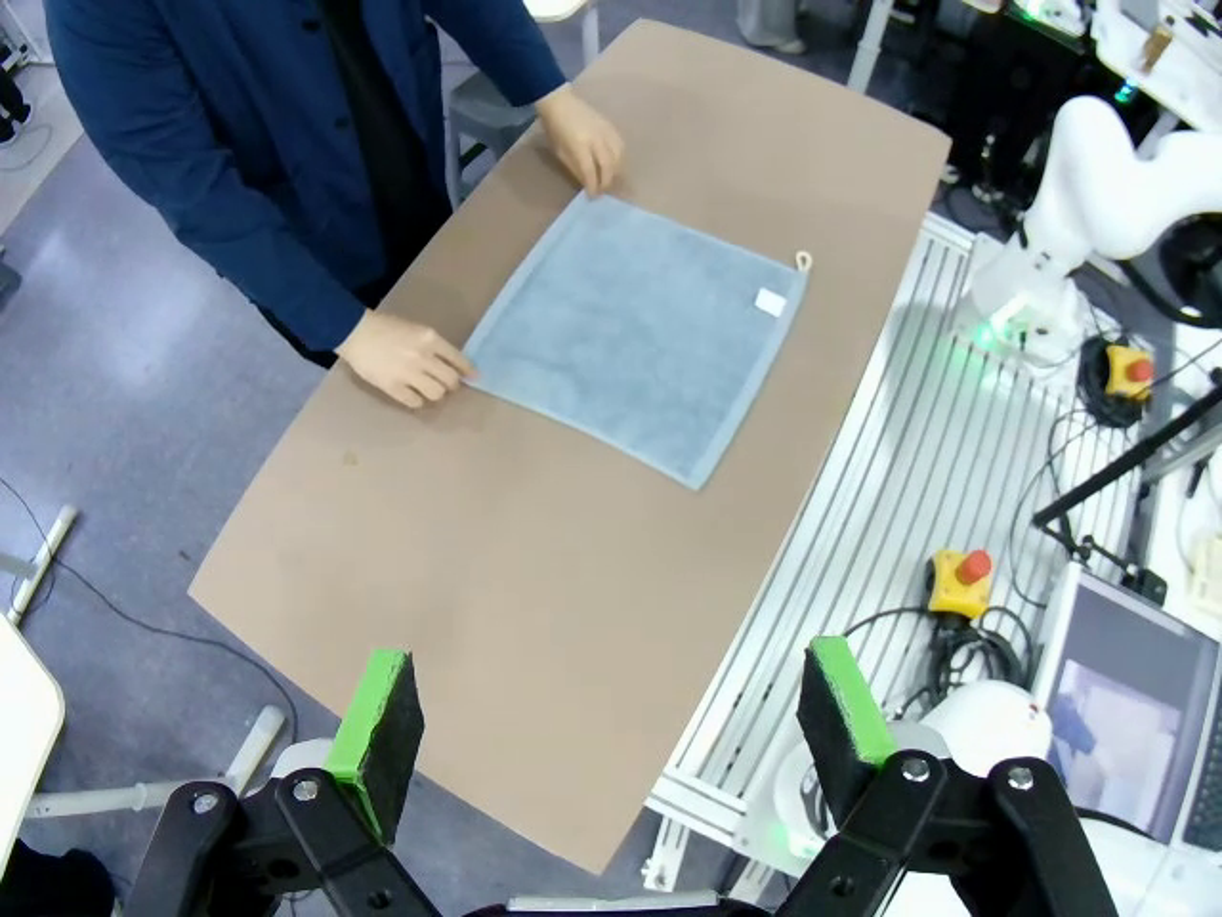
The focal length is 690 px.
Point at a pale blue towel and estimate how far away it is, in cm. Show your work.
Pixel: (625, 333)
Opposite edges: (517, 271), (758, 385)
Apparent size = √((758 - 517)² + (385 - 271)²) = 267 px
Real size ≈ 34.7 cm
Depth = focal length · real size / apparent size = 690 · 34.7 / 267 = 89.7 cm
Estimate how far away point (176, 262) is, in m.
2.036
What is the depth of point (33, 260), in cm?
212.8
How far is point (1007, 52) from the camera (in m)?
1.492
